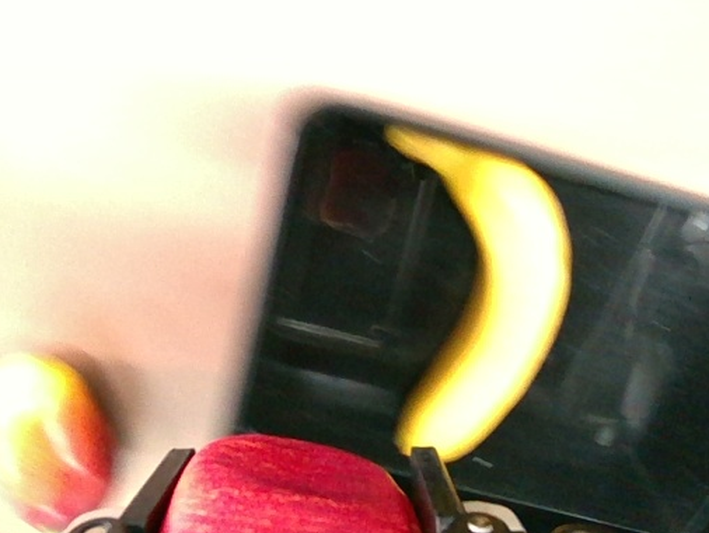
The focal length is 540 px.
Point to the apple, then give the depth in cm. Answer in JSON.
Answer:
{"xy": [286, 519], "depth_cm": 10.7}

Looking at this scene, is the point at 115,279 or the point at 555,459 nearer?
the point at 115,279

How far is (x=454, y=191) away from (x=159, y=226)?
16.1 cm

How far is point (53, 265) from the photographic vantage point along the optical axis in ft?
1.014

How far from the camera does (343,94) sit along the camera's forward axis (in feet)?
0.874

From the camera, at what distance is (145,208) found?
0.293 meters

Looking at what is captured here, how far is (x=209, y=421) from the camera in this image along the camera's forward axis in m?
0.349

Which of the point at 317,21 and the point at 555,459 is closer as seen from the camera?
the point at 317,21

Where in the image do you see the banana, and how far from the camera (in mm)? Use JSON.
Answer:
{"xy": [505, 288], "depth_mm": 267}

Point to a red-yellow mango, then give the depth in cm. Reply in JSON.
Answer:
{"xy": [41, 435], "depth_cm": 30.4}

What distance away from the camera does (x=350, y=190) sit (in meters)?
0.283

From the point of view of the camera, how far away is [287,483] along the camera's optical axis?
0.385 feet

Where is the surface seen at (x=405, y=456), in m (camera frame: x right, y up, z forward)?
(0.033, -0.122, 0.350)

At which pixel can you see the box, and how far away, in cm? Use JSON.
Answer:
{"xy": [671, 342], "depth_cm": 31.3}

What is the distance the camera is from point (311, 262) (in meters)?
0.301

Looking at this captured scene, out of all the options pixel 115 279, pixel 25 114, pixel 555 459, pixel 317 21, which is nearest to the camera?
pixel 317 21

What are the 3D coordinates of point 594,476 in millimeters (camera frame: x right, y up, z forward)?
(154, -135, 352)

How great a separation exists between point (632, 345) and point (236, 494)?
0.275 m

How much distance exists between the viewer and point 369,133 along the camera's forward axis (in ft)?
0.893

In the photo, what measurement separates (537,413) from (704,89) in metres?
0.197

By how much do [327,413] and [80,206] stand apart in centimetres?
18.8
